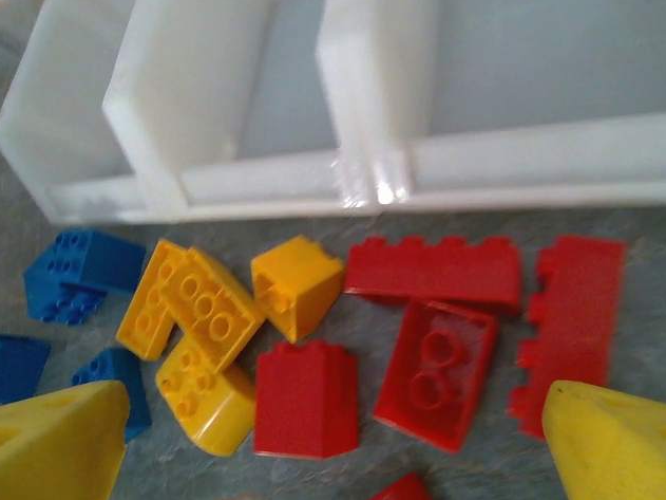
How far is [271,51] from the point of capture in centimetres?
26.8

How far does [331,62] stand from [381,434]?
146mm

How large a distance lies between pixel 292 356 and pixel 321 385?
0.02 m

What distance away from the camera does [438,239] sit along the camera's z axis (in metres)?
0.18

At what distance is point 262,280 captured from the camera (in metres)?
0.20

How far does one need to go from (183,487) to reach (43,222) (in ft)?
0.86

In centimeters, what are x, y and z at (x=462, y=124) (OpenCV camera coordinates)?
(6.1, -5.9, 19.3)

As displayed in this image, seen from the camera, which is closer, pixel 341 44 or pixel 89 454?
pixel 89 454

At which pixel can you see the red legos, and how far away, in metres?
[307, 401], 0.158 metres

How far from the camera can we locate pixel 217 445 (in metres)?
0.19

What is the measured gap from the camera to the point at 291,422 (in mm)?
159

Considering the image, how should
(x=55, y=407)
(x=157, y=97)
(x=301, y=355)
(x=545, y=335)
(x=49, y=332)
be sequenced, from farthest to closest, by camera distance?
1. (x=49, y=332)
2. (x=157, y=97)
3. (x=301, y=355)
4. (x=545, y=335)
5. (x=55, y=407)

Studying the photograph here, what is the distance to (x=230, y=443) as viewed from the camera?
0.20 meters

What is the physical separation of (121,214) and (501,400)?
0.734 ft

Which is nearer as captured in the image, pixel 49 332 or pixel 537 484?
pixel 537 484

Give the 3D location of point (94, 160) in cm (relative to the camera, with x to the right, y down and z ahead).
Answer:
(-17.2, -6.5, 29.5)

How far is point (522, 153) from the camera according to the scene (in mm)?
141

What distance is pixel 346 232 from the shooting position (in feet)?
0.68

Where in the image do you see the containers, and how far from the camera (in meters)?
(500, 170), 0.144 meters
